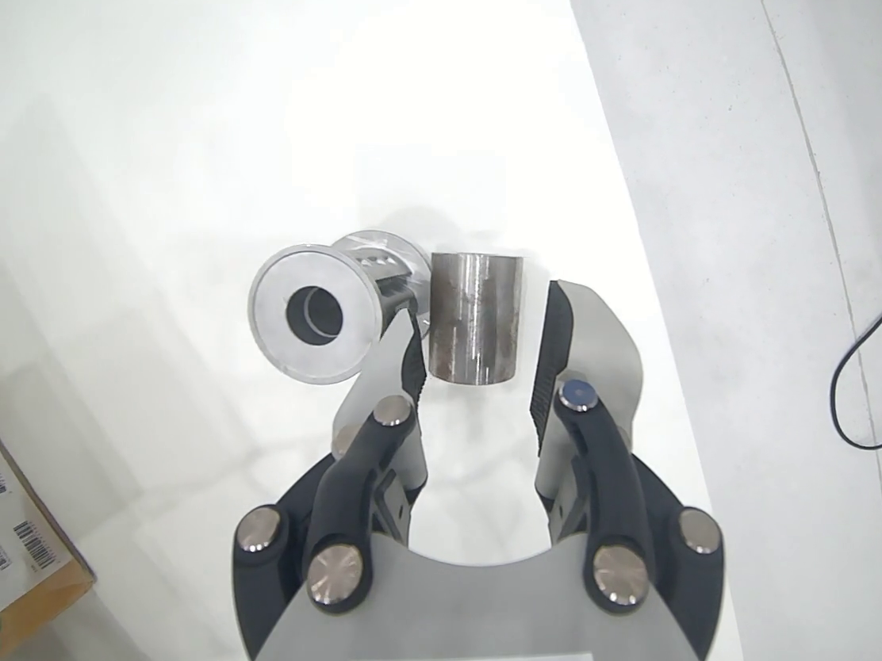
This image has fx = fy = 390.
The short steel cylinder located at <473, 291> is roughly 1.3 inches across.
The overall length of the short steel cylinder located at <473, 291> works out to 2.0 inches.
